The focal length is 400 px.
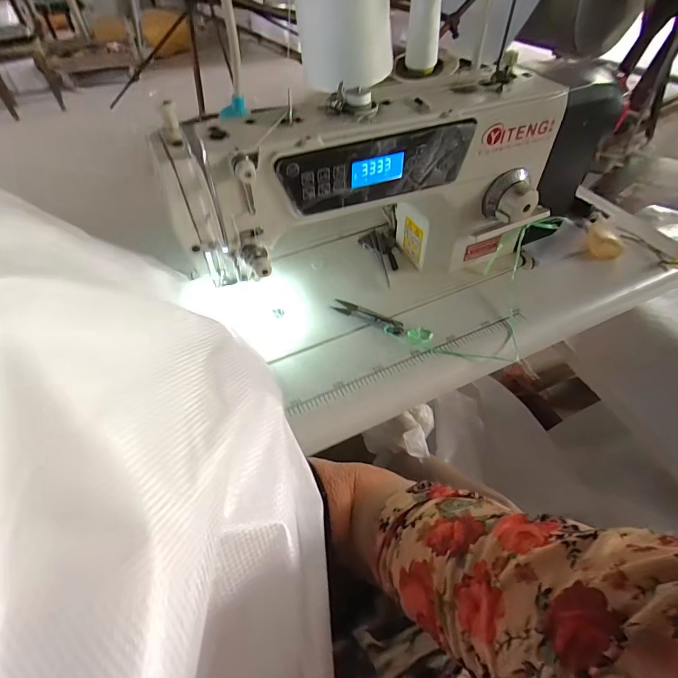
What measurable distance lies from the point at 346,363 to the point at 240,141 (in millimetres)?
243

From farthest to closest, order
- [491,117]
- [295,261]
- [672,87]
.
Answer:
[672,87], [295,261], [491,117]

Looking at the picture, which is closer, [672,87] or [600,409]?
[600,409]

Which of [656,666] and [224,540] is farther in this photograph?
[224,540]

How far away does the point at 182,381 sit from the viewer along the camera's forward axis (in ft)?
0.686

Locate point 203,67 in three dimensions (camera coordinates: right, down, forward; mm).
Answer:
(-571, -1149, 1711)

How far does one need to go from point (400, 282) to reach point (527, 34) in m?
1.500

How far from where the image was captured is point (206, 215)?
35.5cm

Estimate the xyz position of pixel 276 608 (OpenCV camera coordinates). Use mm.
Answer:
(-33, 140, 210)

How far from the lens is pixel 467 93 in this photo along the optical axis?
40.9 centimetres

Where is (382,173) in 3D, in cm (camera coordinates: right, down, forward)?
(4.3, -16.2, 39.5)

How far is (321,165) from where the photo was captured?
36.2 cm

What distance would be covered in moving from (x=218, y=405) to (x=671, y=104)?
2086 millimetres

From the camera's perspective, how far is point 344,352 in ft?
1.530

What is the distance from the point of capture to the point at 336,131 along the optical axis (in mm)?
361

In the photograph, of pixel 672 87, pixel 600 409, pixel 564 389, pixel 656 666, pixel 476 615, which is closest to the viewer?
pixel 656 666

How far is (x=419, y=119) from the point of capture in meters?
0.376

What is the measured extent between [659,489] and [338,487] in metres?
0.590

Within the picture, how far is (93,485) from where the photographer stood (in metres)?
0.147

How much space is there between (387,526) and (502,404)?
25.17 inches

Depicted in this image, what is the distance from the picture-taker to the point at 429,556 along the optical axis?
206 millimetres
